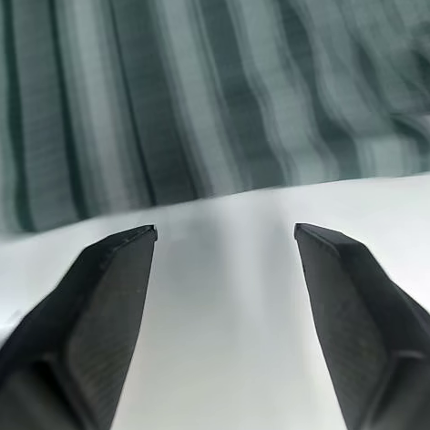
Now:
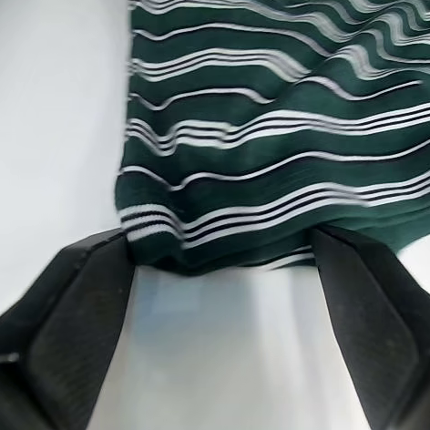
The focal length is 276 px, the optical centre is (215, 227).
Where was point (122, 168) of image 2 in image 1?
moved
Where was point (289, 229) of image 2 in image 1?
moved
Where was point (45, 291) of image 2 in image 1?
on the gripper
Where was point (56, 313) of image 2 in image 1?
on the gripper
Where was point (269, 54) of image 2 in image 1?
out of view
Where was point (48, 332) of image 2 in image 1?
on the gripper
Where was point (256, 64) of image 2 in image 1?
out of view
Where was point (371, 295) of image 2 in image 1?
on the gripper
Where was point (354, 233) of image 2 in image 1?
on the gripper
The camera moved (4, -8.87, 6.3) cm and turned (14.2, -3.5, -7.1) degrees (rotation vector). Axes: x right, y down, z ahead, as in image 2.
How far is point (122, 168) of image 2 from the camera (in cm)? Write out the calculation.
Same point in image 1: it moved, so can't triangulate
Depth by eye ~ 10.0 cm
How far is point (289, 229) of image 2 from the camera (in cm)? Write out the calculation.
Same point in image 1: it moved, so can't triangulate
Depth by eye ~ 9.3 cm
